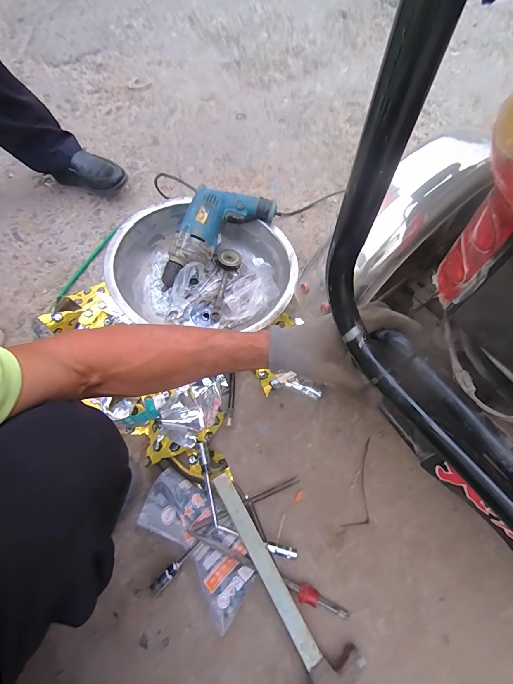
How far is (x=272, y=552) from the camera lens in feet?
1.693

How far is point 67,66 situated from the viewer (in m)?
1.313

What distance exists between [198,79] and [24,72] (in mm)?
747

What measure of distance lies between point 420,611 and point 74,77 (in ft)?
6.351

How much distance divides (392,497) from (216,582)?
12.68 inches

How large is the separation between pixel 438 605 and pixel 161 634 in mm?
432

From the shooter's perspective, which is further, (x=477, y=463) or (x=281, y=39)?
(x=281, y=39)

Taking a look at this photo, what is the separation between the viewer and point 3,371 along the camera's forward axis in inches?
10.07

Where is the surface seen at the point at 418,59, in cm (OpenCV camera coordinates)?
(7.9, -13.7, 15.7)

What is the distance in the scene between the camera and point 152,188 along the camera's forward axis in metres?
0.929

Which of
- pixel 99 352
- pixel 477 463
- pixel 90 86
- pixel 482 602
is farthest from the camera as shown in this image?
pixel 90 86

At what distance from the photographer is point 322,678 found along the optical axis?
17.40 inches

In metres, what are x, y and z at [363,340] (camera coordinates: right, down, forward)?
(0.108, -0.002, 0.327)

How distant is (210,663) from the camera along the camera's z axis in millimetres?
484

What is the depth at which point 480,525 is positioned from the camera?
54.1cm

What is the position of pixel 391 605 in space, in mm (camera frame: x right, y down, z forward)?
(210, 411, 504)

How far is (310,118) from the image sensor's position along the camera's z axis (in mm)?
1038

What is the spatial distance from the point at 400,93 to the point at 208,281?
0.591m

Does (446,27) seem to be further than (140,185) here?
No

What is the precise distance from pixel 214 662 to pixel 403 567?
0.324 metres

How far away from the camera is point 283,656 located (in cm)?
48.1

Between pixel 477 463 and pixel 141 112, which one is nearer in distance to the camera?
pixel 477 463

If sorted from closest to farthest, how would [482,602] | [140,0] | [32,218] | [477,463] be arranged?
[477,463], [482,602], [32,218], [140,0]
